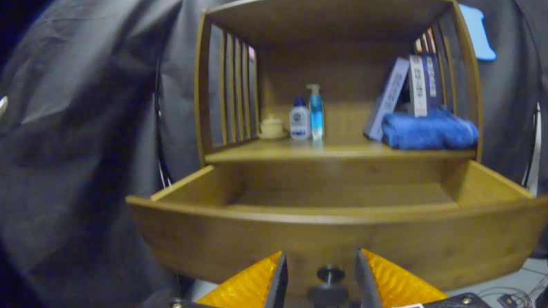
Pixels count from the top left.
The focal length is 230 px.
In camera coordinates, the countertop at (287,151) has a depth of 44.0 centimetres.
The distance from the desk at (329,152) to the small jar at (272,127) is 30.4 centimetres.
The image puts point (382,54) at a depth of 62.3 centimetres.
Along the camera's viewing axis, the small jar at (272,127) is 66.9 centimetres out.
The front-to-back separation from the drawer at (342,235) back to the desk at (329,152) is 24.6 centimetres.
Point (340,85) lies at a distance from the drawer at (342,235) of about 65.0 centimetres.
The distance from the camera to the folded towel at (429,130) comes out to 31.7 centimetres.
